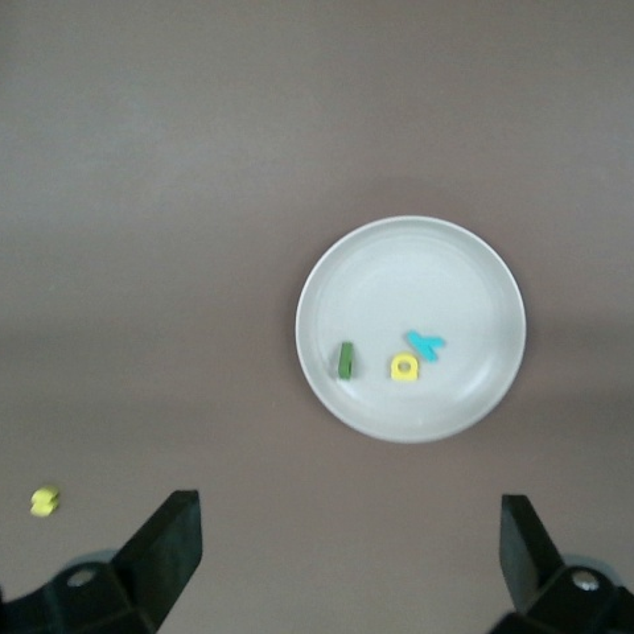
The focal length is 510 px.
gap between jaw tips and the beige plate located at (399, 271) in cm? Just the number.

30.3

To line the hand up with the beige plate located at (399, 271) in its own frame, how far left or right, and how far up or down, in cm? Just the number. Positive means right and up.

(2.3, 6.8)

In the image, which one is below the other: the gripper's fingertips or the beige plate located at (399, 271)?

the gripper's fingertips

